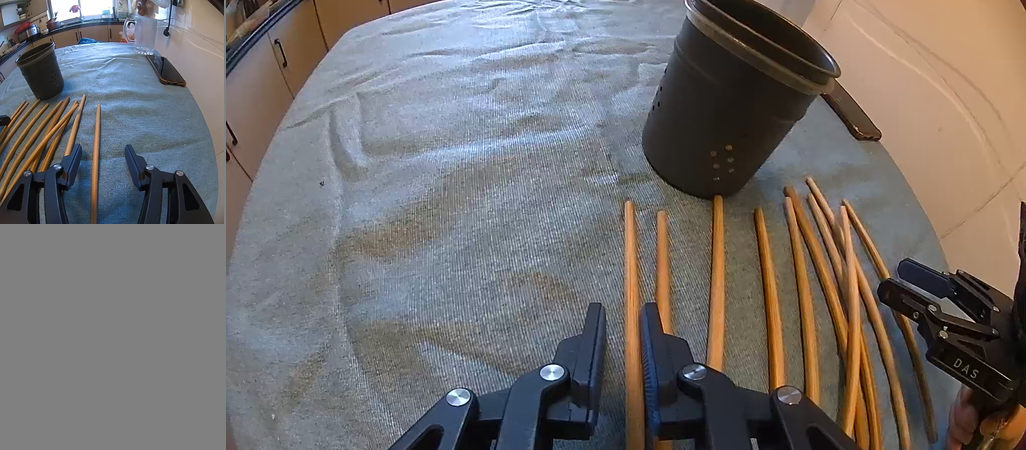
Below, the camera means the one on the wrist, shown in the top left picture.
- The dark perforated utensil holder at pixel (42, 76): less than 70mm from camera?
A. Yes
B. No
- B. No
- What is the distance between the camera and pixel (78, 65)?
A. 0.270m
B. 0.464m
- A. 0.270m
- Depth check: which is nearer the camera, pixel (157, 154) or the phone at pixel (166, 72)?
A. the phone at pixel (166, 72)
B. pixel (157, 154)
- B. pixel (157, 154)
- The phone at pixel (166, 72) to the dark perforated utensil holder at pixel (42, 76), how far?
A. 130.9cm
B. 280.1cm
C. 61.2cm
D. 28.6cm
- D. 28.6cm
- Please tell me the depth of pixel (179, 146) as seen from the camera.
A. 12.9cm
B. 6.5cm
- A. 12.9cm
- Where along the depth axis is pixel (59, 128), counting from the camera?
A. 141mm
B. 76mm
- A. 141mm
